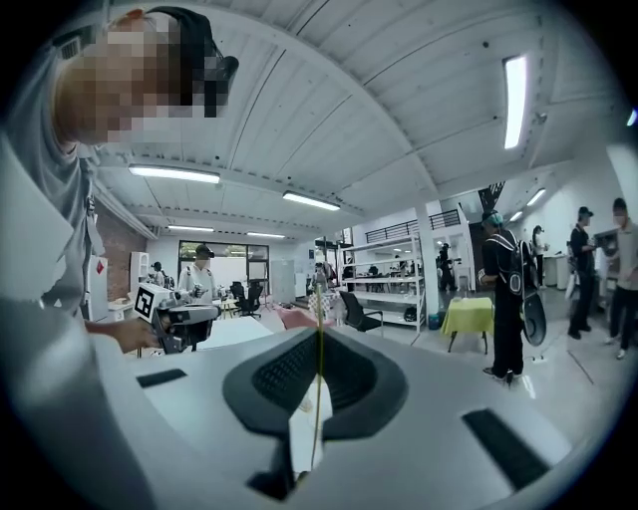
Q1. So how far is the surface at (221, 260) from the surface at (448, 161), in m? Roughly is fine.
A1. 6.4 meters

Q2. For my depth test, please say which of the surface at (221, 260) and the surface at (448, 161) is the farther object.
A2. the surface at (221, 260)

Q3. How far away from the viewer does the surface at (359, 216) sit, in m? Roughly is fine.
A3. 3.7 meters

Q4. Which is farther out, the surface at (433, 318) or the surface at (255, 314)?
A4. the surface at (255, 314)

